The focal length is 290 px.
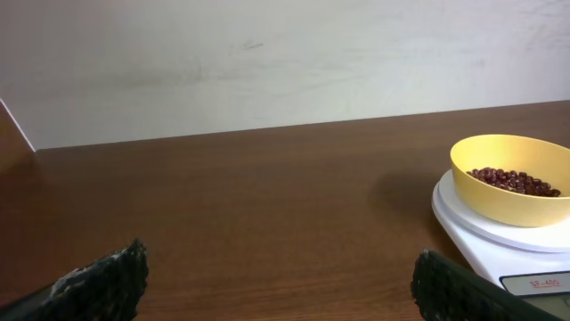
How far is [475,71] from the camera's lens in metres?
0.581

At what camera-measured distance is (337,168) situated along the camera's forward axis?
0.464 metres

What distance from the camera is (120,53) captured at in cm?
54.7

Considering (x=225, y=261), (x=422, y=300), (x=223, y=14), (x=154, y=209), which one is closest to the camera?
(x=422, y=300)

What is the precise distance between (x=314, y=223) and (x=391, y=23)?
1.338ft

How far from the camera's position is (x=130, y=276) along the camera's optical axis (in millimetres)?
85

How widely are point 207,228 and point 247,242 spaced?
2.46 inches

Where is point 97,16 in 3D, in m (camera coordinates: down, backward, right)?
(-0.260, -0.515, -0.339)

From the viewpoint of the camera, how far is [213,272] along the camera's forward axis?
30.7 cm

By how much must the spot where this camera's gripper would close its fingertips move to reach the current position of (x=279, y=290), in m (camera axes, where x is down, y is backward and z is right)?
(0.092, -0.187, -0.005)

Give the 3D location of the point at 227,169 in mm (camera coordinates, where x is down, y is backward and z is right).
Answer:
(15, -492, -99)

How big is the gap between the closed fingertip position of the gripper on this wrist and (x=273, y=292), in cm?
20.7

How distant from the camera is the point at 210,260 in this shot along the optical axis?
0.322m

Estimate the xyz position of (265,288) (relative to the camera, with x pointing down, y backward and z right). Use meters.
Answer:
(0.126, -0.285, -0.020)

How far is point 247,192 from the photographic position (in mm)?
429

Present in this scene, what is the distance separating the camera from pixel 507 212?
0.264 metres

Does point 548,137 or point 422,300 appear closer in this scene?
point 422,300

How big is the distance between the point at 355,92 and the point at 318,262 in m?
0.397

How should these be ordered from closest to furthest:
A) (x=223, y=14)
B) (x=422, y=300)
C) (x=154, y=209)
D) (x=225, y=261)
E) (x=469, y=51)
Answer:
(x=422, y=300)
(x=225, y=261)
(x=154, y=209)
(x=223, y=14)
(x=469, y=51)

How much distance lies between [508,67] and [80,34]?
83.3cm

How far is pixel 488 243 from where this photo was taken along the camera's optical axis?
276 mm

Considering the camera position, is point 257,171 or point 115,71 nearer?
point 257,171

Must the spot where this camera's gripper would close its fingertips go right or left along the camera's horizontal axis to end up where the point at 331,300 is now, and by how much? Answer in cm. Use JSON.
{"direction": "right", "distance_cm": 4.4}

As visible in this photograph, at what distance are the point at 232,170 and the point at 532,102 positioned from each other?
25.59 inches

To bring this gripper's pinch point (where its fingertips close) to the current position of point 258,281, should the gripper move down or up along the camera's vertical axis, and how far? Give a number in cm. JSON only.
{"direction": "down", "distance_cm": 8.8}

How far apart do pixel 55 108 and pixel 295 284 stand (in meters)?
0.622

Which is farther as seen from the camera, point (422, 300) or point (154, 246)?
point (154, 246)
